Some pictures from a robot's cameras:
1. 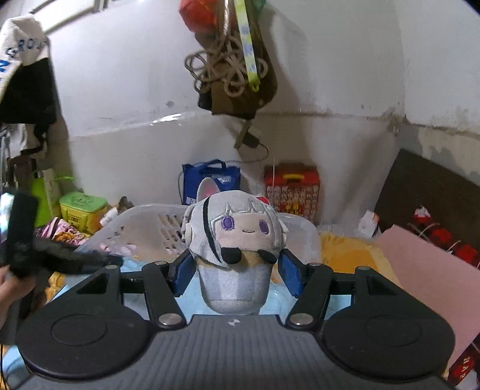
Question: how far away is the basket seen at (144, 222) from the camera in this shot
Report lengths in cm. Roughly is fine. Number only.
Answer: 32

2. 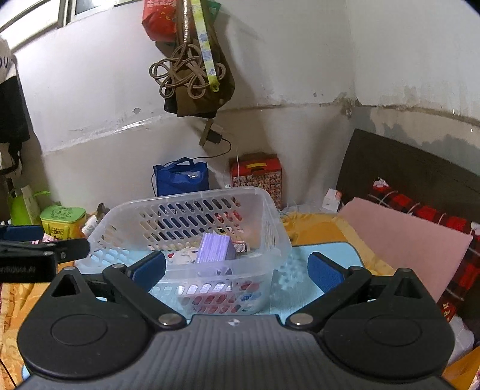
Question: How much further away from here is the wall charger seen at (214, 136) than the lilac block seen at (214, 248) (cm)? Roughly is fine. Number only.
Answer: 73

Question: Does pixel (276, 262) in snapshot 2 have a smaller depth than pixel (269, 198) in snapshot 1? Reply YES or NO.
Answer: YES

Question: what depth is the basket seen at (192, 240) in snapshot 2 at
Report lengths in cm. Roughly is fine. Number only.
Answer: 40

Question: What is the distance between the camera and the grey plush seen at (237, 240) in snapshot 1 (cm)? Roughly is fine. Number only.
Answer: 11

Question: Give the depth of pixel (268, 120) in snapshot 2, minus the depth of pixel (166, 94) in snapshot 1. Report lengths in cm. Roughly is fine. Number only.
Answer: 18

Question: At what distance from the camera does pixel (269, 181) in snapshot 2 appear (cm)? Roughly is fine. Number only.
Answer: 113

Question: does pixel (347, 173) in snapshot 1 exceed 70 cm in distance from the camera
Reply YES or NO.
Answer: YES

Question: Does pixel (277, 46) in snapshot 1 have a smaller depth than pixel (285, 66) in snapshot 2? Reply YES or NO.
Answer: YES

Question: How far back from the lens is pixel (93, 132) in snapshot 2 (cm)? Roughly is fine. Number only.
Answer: 89

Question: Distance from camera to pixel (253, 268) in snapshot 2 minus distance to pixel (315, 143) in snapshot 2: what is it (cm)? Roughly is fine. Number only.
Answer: -93

